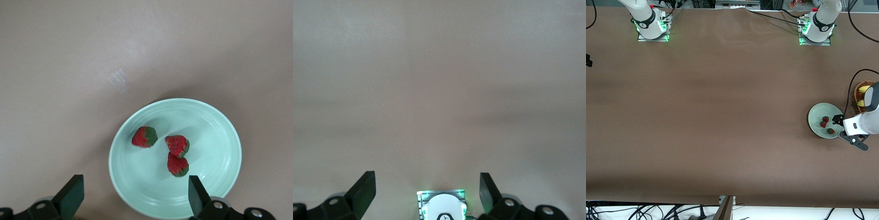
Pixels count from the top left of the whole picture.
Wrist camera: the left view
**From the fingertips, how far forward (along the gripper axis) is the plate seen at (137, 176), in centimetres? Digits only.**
11.4

